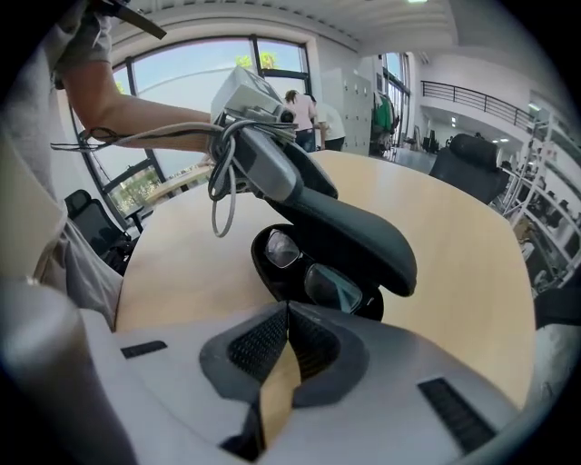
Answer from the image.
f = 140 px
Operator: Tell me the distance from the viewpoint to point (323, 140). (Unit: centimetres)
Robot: The depth is 160.2 cm.
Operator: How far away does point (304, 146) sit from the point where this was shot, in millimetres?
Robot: 1701 mm from the camera.
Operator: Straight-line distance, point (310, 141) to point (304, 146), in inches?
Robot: Roughly 4.2 in in a straight line.
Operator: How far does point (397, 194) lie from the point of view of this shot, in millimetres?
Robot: Its depth is about 295 mm.
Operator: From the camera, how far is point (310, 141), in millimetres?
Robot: It's roughly 1635 mm from the lens.
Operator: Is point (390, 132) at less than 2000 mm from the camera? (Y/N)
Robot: N
